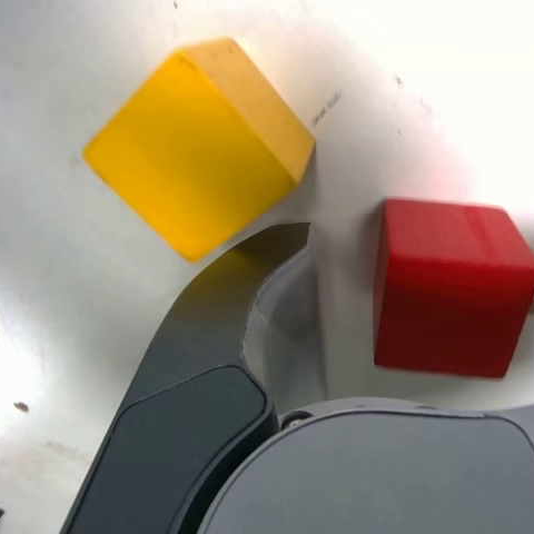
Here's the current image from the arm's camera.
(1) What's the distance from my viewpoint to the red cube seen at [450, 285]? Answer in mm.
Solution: 109mm
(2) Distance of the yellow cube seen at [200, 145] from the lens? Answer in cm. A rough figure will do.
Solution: 10cm
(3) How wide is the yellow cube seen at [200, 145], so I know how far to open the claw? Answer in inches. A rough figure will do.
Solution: 2in
